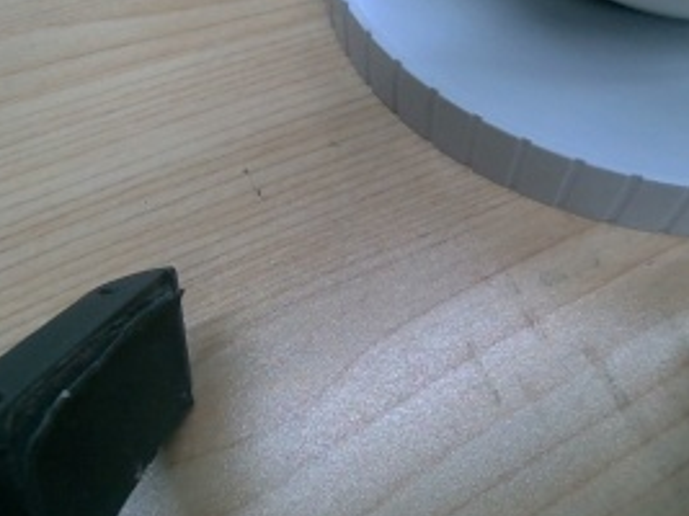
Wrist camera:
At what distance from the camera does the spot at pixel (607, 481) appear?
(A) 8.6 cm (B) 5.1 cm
A

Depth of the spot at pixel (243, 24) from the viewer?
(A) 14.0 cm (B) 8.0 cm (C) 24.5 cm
A

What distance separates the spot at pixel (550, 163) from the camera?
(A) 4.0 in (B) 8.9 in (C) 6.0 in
A

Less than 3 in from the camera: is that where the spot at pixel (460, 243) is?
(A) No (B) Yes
A

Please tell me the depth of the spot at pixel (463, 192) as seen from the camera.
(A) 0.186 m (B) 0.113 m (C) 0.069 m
B

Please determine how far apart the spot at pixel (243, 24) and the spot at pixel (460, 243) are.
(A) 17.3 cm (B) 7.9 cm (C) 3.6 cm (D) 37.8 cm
B

